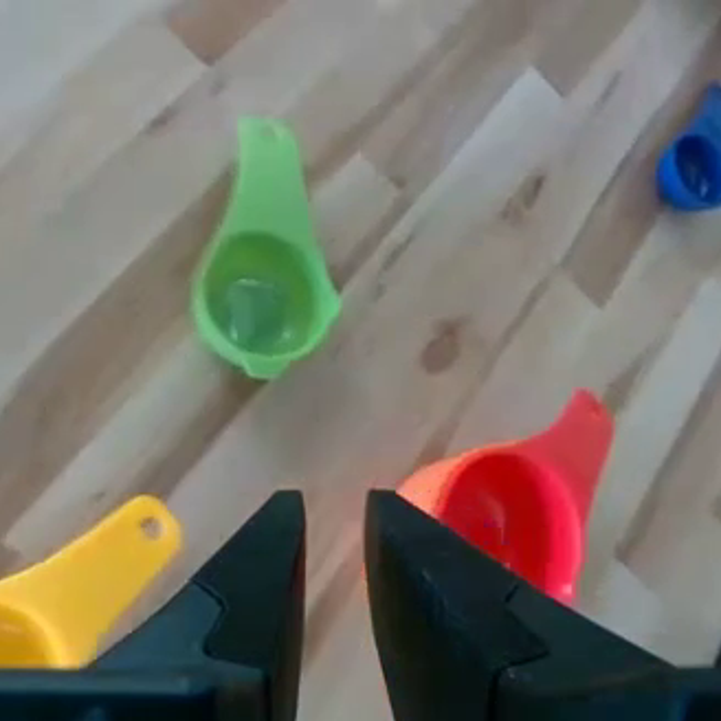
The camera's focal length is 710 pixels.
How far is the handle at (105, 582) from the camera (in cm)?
28.4
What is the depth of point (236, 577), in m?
0.075
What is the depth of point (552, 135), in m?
0.456
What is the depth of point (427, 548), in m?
0.084
